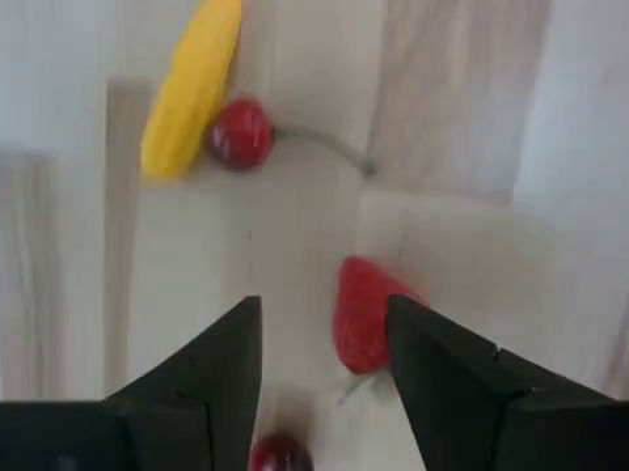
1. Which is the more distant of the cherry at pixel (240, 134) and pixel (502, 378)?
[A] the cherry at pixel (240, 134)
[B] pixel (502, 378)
[A] the cherry at pixel (240, 134)
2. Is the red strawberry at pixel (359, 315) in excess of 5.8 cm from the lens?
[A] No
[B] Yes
[B] Yes
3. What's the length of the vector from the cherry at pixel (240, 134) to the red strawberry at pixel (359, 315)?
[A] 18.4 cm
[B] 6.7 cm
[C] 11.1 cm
[B] 6.7 cm
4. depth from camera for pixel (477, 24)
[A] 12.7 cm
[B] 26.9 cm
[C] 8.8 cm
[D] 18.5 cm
[A] 12.7 cm
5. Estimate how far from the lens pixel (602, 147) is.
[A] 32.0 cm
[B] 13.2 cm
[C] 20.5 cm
[B] 13.2 cm
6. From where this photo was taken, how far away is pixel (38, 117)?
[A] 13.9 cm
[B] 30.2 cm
[A] 13.9 cm
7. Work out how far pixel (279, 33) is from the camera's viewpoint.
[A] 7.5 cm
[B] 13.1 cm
[B] 13.1 cm
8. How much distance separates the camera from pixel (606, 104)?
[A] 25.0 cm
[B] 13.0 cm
[B] 13.0 cm
